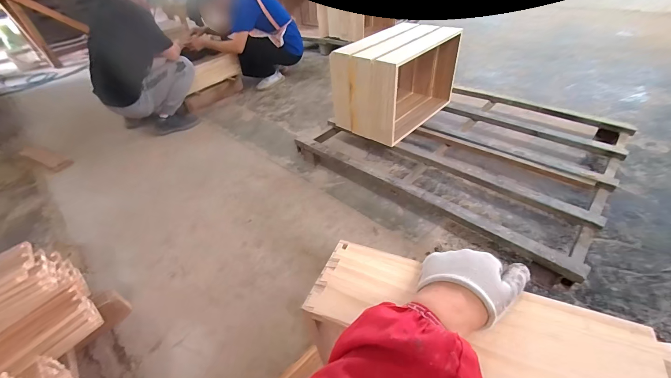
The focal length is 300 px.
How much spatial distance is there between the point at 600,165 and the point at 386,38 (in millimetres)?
1081

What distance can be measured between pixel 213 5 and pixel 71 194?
158.6 cm

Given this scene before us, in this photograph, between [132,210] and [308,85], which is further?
[308,85]

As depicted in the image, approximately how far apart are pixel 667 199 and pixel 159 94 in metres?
2.413

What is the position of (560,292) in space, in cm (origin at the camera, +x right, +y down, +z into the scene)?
(67.8, 31.1, 88.9)

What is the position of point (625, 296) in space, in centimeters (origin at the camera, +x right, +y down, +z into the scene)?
(86.2, 32.0, 87.6)

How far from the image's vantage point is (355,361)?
0.259 meters

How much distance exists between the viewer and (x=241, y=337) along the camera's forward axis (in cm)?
87.2

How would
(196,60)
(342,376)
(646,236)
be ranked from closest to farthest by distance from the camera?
(342,376) → (646,236) → (196,60)

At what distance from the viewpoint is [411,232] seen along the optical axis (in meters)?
1.108

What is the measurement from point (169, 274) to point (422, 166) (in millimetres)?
1059

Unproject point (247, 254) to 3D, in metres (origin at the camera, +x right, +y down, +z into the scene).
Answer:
(-0.324, 0.240, 1.082)

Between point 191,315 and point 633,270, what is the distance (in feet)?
4.609

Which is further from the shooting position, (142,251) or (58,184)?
(58,184)

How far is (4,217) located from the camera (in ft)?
4.461

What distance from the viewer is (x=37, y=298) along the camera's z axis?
2.339 feet

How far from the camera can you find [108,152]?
5.565 feet

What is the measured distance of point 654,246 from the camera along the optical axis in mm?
973

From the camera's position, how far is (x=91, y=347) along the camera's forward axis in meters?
0.876

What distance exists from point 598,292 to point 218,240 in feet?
4.221

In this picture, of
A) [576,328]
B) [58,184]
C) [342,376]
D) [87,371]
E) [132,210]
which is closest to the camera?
[342,376]

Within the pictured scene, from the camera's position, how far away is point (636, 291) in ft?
2.885

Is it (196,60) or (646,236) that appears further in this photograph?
(196,60)
